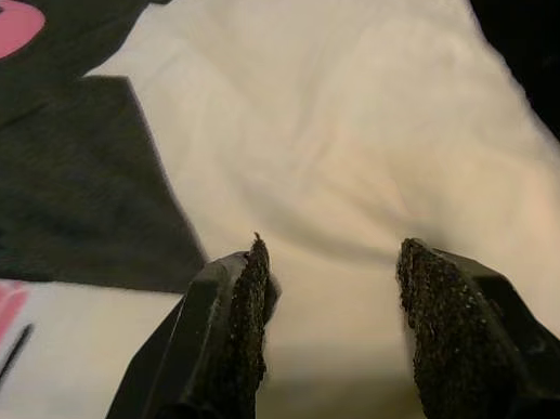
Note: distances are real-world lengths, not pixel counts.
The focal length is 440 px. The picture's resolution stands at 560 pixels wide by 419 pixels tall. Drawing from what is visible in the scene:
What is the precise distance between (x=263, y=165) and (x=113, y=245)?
46 mm

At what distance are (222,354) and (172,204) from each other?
0.202ft

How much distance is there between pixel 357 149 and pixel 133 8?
0.371 feet

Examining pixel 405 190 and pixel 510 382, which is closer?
pixel 510 382

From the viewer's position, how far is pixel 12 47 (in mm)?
151

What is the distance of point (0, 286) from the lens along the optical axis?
4.36 inches

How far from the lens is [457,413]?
72 millimetres

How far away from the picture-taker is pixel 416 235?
0.366 feet

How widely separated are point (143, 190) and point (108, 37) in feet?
0.248

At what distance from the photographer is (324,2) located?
0.170 meters

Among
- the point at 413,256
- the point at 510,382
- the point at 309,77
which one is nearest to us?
the point at 510,382

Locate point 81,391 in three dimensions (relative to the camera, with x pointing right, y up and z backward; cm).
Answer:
(-4.4, -4.1, -9.8)

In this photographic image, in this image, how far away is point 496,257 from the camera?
0.341ft

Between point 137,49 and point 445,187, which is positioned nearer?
point 445,187

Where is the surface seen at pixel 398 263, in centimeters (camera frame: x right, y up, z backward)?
(2.9, -1.4, -10.8)

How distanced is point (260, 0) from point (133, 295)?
4.93 inches

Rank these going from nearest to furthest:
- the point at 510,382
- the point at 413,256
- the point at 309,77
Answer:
the point at 510,382
the point at 413,256
the point at 309,77

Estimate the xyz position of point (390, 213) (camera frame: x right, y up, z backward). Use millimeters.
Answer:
(29, -1, -115)

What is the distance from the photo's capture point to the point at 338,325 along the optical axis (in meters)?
0.101

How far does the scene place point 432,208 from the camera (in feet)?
0.374

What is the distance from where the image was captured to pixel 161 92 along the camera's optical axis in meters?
0.144

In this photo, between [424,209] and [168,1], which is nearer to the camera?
[424,209]

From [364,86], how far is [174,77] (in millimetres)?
62
